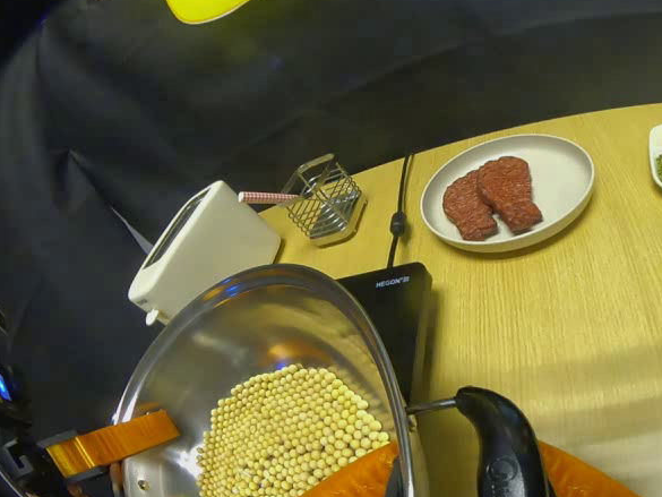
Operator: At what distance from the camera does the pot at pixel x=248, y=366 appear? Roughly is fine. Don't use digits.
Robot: twenty-six centimetres
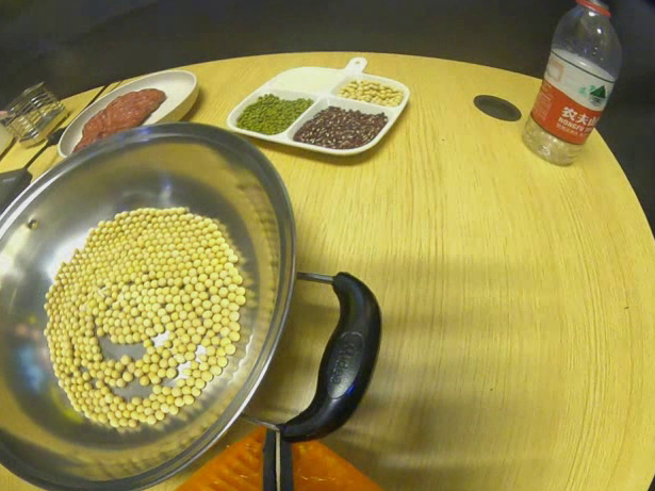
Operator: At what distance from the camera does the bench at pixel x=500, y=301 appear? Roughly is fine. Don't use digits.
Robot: nineteen centimetres
